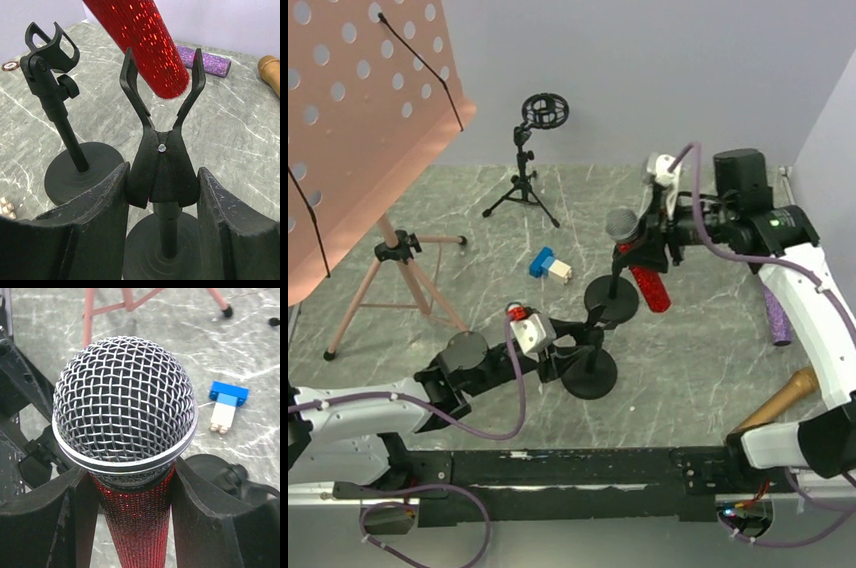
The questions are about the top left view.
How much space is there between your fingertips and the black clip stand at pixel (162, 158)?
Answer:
Approximately 2.7 cm
